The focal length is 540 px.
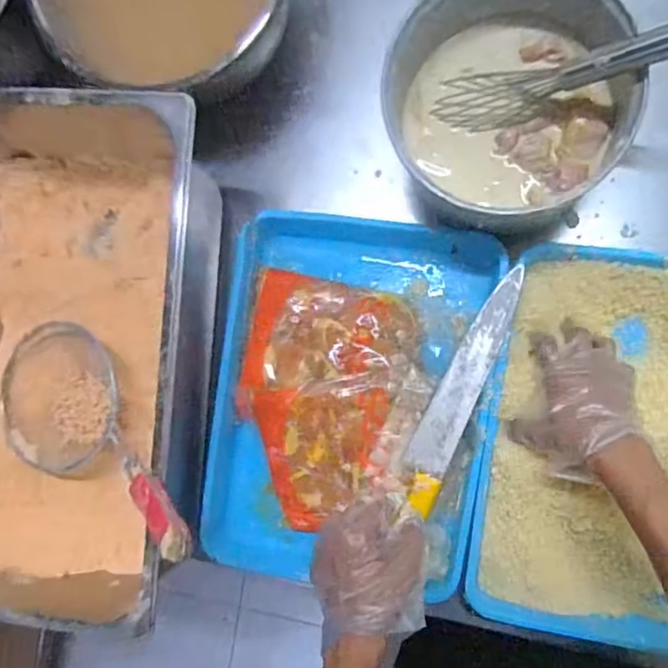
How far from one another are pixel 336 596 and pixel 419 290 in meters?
0.345

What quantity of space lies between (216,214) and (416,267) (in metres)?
0.242

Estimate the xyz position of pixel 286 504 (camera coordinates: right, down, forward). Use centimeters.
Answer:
(-5.4, 20.2, 61.5)

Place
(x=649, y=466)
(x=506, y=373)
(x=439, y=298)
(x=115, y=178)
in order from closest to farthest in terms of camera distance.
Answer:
1. (x=649, y=466)
2. (x=506, y=373)
3. (x=439, y=298)
4. (x=115, y=178)

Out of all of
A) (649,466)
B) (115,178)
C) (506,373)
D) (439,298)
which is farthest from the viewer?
(115,178)

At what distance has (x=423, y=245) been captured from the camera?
623 millimetres

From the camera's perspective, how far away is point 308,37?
70.7 centimetres

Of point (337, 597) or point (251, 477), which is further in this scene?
point (251, 477)

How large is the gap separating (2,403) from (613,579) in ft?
2.405

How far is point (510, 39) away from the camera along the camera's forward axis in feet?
1.882

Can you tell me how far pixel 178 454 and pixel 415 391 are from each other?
269mm

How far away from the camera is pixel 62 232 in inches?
28.73

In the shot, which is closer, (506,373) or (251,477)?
(506,373)

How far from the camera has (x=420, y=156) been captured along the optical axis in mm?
603

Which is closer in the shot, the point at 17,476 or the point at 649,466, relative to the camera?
the point at 649,466

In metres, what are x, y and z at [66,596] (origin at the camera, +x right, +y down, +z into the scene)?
(-0.306, 0.305, 0.618)

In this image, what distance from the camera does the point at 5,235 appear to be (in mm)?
700

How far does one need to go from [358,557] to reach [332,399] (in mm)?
204

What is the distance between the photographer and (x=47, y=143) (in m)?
0.706

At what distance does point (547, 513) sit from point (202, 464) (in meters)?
0.389

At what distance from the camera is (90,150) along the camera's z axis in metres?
0.720

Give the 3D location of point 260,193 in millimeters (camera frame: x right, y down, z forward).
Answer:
(-88, -172, 726)

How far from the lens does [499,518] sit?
54.6cm
